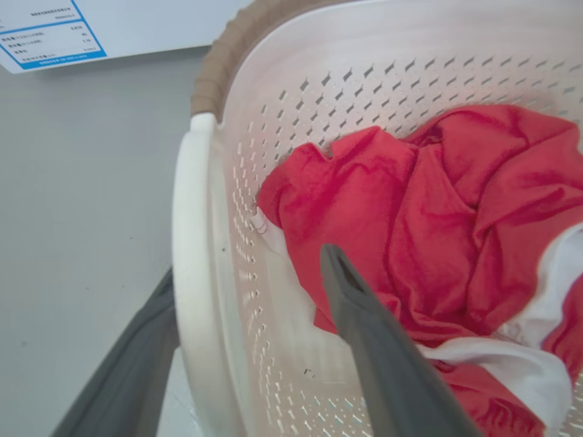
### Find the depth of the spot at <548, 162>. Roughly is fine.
Estimated at 8 in.

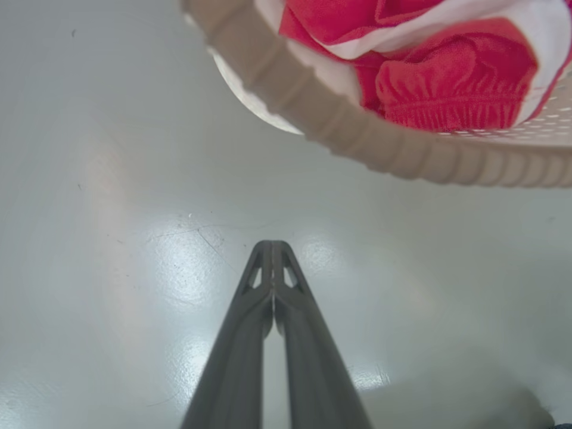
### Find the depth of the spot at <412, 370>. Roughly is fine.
Estimated at 13 in.

